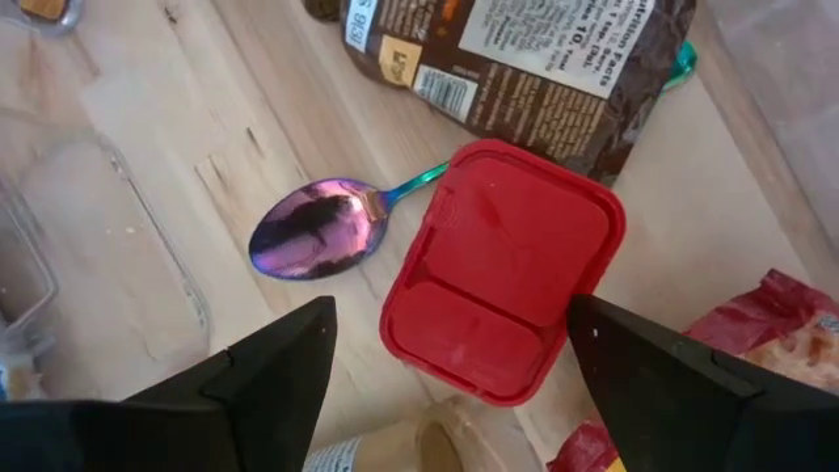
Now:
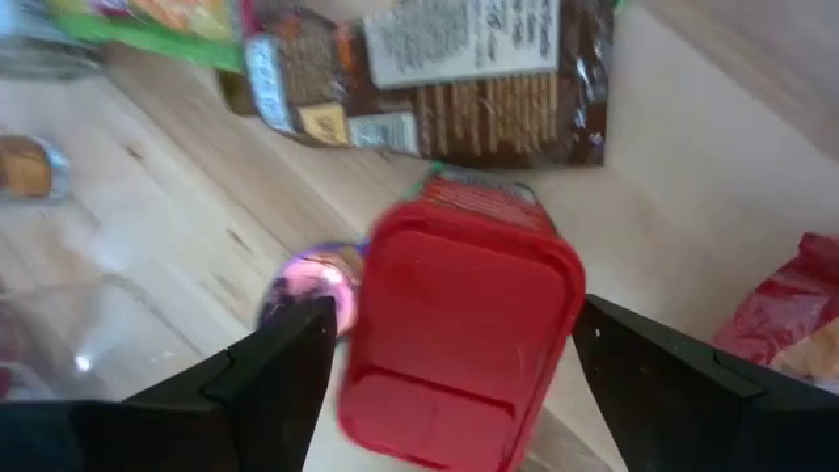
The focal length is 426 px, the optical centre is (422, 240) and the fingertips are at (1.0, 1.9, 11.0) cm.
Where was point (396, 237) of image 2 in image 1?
[476, 161]
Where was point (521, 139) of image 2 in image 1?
[555, 144]
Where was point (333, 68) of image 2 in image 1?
[433, 14]
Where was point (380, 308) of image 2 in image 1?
[447, 220]
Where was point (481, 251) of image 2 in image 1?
[548, 184]
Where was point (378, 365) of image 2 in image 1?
[432, 273]
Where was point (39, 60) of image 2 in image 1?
out of view
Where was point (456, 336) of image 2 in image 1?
[510, 259]
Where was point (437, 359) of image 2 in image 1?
[486, 275]
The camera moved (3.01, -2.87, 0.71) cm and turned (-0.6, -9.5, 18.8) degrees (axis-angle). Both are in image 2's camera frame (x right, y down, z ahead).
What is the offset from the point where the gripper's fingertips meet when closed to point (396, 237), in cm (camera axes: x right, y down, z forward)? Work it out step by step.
Match in image 1: (476, 161)
Lens distortion: small
Corrected for the turn = (476, 161) rotated by (0.6, 9.5, -18.8) degrees = (518, 129)
Disparity in x = 518 - 396 = 122 px
Pixels from centre = 518 - 422 = 96 px
Depth = (focal length * move right - pixels from centre * move ahead) / disparity = (426 * 3.01 - 96 * 0.71) / 122 = (1282.26 - 68.16) / 122 = 1214.1 / 122 = 10.0 cm
Right of the camera = (x - centre x) * depth / focal length = (396 - 422) * 10.0 / 426 = -0.6 cm
Down from the camera = (y - centre y) * depth / focal length = (237 - 240) * 10.0 / 426 = -0.1 cm
From the fingertips = (right, down, depth) - fingertips = (-0.6, -0.1, 10.0) - (1.0, 1.9, 11.0) = (-1.6, -2.0, -1.0) cm
Would the fingertips close on that exact spot? no
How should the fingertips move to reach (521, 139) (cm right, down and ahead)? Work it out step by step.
Match in image 1: (555, 144)
Lens distortion: small
Corrected for the turn = (555, 144) rotated by (0.6, 9.5, -18.8) degrees = (594, 81)
Disparity in x = 594 - 521 = 73 px
Pixels from centre = 594 - 422 = 172 px
Depth = (focal length * move right - pixels from centre * move ahead) / disparity = (426 * 3.01 - 172 * 0.71) / 73 = (1282.26 - 122.12) / 73 = 1160.14 / 73 = 15.9 cm
Right of the camera = (x - centre x) * depth / focal length = (521 - 422) * 15.9 / 426 = 3.7 cm
Down from the camera = (y - centre y) * depth / focal length = (139 - 240) * 15.9 / 426 = -3.8 cm
From the fingertips = (right, down, depth) - fingertips = (3.7, -3.8, 15.9) - (1.0, 1.9, 11.0) = (2.7, -5.7, 4.9) cm
Would the fingertips close on that exact spot? no
